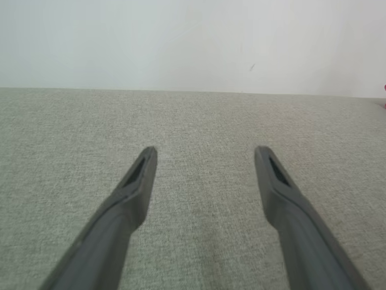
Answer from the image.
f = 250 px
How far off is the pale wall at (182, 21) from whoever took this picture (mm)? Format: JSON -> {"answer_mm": 422}
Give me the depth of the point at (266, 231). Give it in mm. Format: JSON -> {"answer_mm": 146}
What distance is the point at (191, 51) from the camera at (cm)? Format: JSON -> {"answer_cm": 45.4}
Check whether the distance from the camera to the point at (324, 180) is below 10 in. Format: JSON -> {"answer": true}
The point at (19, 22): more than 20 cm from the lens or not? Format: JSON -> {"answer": true}
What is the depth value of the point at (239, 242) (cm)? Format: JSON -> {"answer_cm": 13.9}
